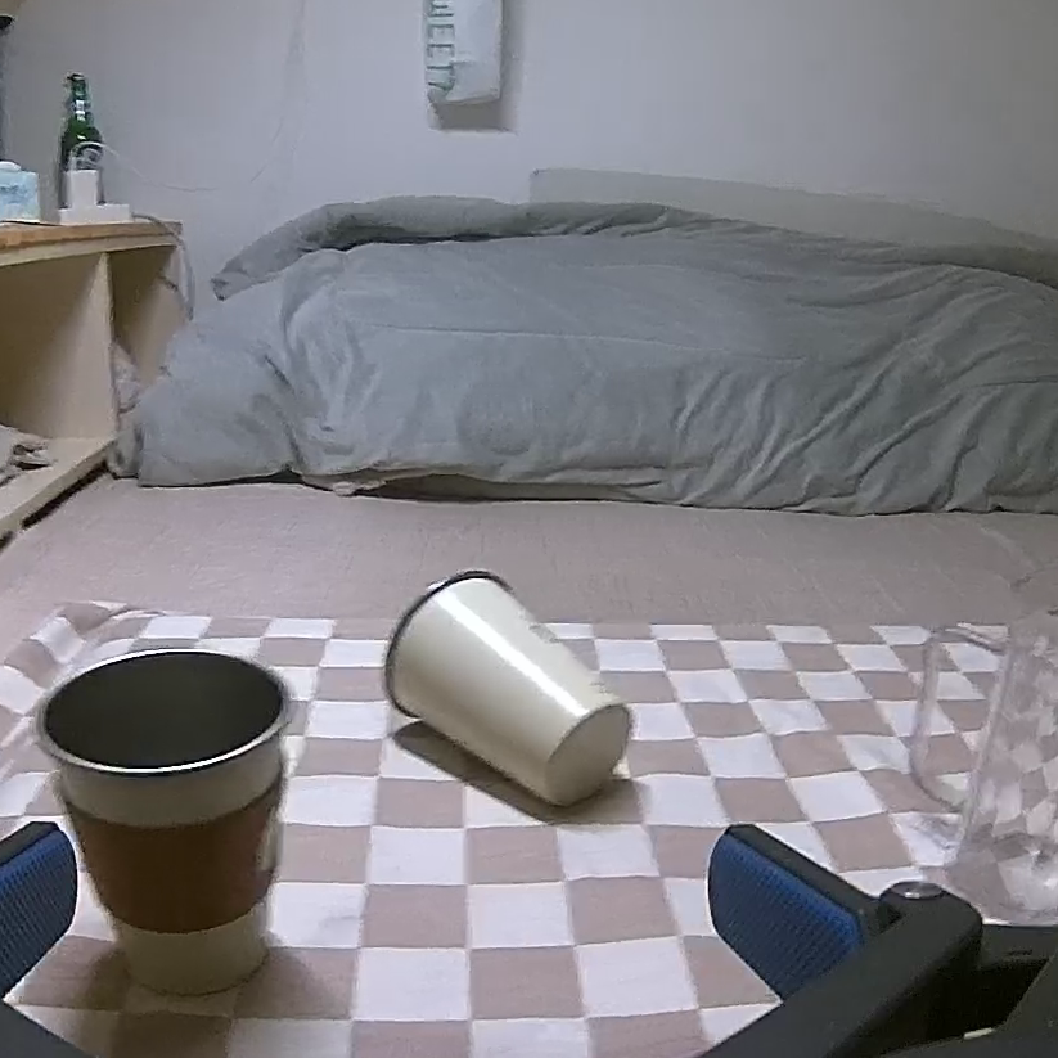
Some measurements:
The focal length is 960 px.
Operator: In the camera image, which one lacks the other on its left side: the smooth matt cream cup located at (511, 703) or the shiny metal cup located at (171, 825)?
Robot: the shiny metal cup
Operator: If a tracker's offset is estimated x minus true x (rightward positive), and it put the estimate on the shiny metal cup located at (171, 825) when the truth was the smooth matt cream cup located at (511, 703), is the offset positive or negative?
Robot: negative
